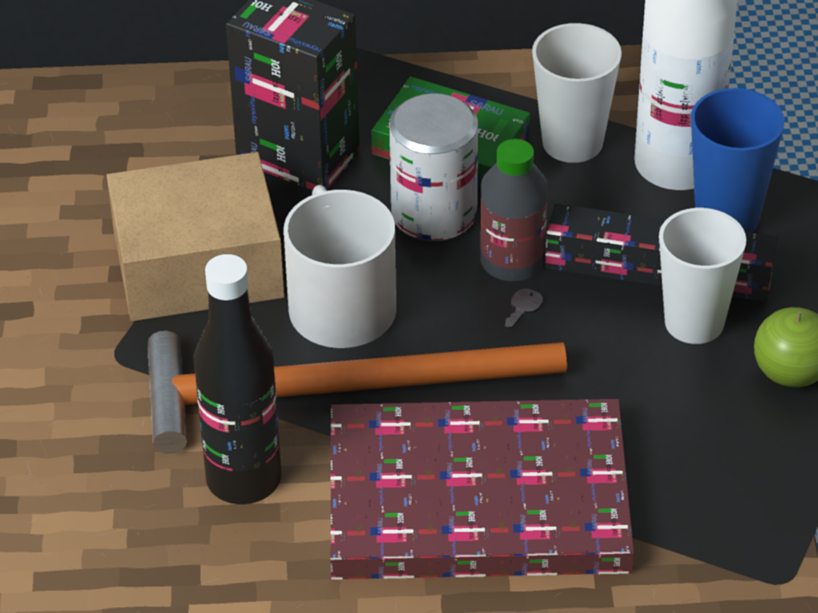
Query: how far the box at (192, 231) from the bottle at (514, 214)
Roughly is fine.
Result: Taking depth into account, the box at (192, 231) and the bottle at (514, 214) are 1 ft apart.
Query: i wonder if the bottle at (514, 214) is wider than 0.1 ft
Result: Yes
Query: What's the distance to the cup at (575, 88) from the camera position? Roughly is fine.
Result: The camera sees the cup at (575, 88) at a depth of 7 ft.
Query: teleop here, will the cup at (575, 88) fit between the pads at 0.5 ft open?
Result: Yes
